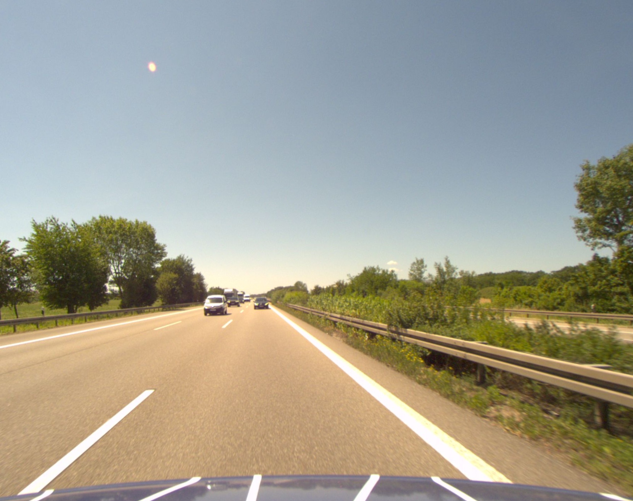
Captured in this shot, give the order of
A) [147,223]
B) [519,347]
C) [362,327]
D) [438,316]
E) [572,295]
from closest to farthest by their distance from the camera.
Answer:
[519,347]
[438,316]
[362,327]
[572,295]
[147,223]

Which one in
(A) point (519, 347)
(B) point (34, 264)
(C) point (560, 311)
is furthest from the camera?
(C) point (560, 311)

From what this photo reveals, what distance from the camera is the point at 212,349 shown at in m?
10.2

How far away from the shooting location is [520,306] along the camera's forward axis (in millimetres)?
38355

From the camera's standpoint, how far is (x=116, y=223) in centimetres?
4576

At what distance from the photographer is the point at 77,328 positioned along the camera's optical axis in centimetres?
1867

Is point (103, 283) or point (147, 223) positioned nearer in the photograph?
point (103, 283)

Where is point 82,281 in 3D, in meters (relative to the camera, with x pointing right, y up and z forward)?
(-22.76, -2.78, 30.29)

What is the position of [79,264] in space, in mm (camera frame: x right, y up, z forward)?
(-23305, -1165, 30798)

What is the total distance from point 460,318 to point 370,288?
7353 cm

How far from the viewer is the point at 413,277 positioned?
65.3 metres

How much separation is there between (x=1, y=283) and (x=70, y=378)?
23.6 m

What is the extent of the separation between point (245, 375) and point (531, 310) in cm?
3103

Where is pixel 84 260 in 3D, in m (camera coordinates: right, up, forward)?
(-23.42, -0.82, 31.66)

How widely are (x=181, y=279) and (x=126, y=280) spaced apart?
30.3 m

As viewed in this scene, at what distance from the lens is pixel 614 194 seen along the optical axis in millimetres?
26964

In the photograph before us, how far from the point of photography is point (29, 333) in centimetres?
1597

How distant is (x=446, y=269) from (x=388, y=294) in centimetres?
2125

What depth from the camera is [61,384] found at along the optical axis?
592 cm

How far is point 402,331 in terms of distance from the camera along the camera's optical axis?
27.2 ft

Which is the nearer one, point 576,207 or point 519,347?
point 519,347

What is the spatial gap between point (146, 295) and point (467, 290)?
44.9 meters
